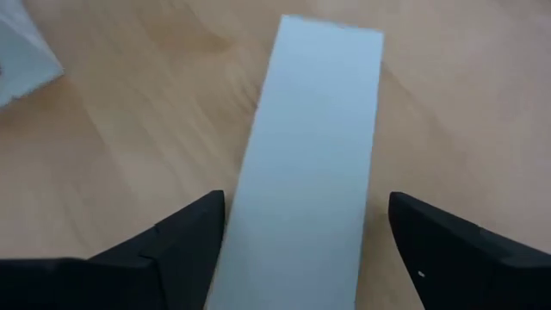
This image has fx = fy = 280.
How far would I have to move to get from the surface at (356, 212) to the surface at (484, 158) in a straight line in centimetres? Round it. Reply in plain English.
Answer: Between the surface at (356, 212) and the surface at (484, 158), the distance is 6 cm.
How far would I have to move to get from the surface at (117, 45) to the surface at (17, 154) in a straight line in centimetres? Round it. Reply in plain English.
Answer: Between the surface at (117, 45) and the surface at (17, 154), the distance is 7 cm.
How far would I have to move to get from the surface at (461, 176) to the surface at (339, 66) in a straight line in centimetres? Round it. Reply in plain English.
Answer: Between the surface at (461, 176) and the surface at (339, 66), the distance is 7 cm.
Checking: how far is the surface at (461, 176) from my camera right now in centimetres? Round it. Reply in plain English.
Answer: From the lens, the surface at (461, 176) is about 12 cm away.
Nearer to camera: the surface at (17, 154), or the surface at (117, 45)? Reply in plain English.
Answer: Between the surface at (17, 154) and the surface at (117, 45), the one more in the foreground is the surface at (17, 154).
